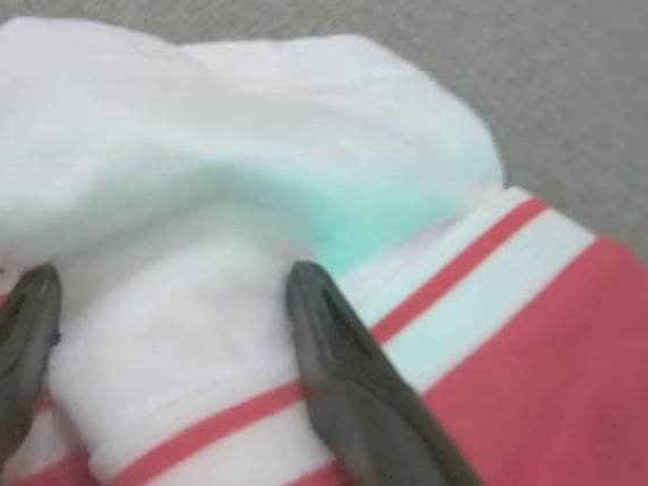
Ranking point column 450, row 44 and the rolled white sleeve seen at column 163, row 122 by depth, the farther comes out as point column 450, row 44.
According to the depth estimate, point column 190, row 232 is nine centimetres from the camera.
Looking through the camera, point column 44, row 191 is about eight centimetres away.
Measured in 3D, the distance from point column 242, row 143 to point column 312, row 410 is four centimetres.
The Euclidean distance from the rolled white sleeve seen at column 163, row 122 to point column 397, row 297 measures five centimetres.
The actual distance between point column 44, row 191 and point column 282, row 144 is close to four centimetres.
